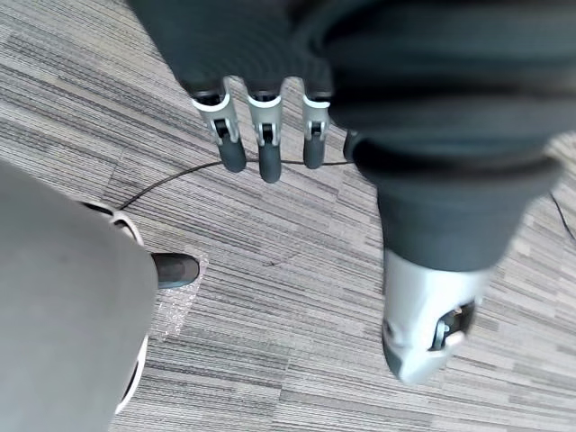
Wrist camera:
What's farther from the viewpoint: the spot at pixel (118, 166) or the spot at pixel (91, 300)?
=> the spot at pixel (118, 166)
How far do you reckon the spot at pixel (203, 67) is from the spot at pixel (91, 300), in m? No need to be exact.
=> 0.12 m
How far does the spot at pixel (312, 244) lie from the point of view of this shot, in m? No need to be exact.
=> 0.68 m
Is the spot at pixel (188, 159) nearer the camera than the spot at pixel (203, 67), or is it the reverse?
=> the spot at pixel (203, 67)
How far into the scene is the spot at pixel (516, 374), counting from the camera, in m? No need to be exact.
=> 0.90 m
